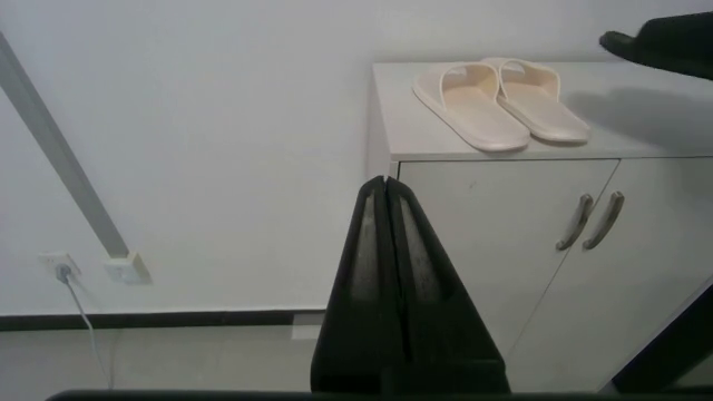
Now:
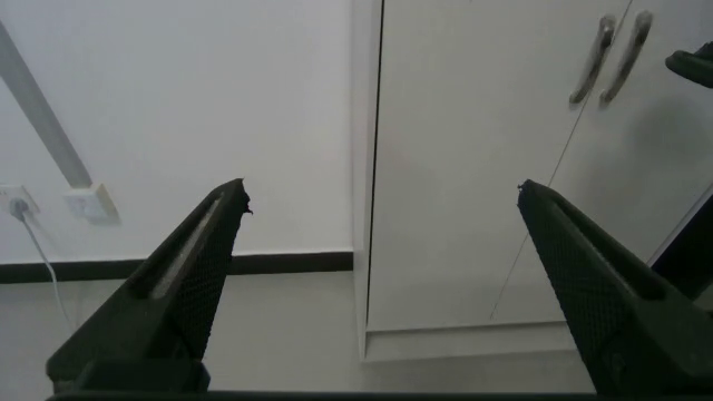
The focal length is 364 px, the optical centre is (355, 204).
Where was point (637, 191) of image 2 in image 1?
[616, 301]
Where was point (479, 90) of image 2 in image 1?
[478, 245]
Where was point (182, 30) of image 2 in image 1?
[215, 139]
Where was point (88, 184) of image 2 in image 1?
[125, 254]
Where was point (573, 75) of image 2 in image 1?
[558, 232]
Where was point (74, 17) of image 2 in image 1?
[122, 131]
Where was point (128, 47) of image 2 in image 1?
[167, 152]
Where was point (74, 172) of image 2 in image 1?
[113, 244]
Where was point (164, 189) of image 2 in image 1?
[193, 258]
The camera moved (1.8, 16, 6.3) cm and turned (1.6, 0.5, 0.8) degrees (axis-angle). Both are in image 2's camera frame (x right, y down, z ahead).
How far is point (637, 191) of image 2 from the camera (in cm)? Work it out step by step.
Same point in image 1: (616, 301)
Lens distortion: small
Without the rotation = (616, 301) rotated by (-1.6, -0.5, -0.8) degrees = (615, 308)
Shift in y = 308 − 191 = 117 px
Pixels from centre = 308 − 204 = 104 px
Depth = (focal length × move down − pixels from centre × move ahead) ÷ shift = (364 × 16 − 104 × 6.3) ÷ 117 = (5824 − 655.2) ÷ 117 = 5168.8 ÷ 117 = 44.2 cm
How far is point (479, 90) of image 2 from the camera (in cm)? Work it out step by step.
Same point in image 1: (478, 245)
Lens distortion: small
Without the rotation = (478, 245) rotated by (-1.6, -0.5, -0.8) degrees = (476, 253)
Shift in y = 253 − 90 = 163 px
Pixels from centre = 253 − 204 = 49 px
Depth = (focal length × move down − pixels from centre × move ahead) ÷ shift = (364 × 16 − 49 × 6.3) ÷ 163 = (5824 − 308.7) ÷ 163 = 5515.3 ÷ 163 = 33.8 cm
